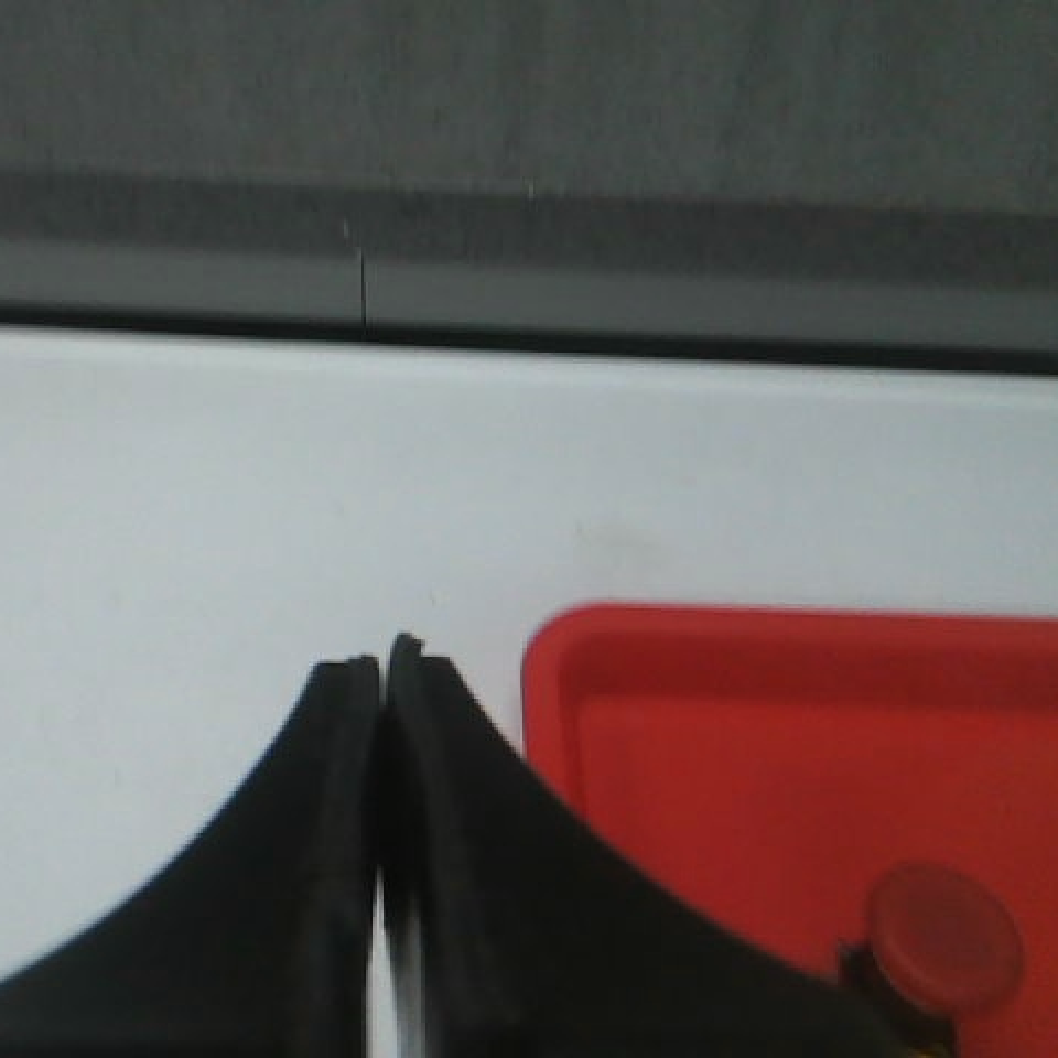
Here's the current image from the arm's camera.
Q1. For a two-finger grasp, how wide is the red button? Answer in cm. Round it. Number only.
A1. 4

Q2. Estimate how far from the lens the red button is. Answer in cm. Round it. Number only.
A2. 28

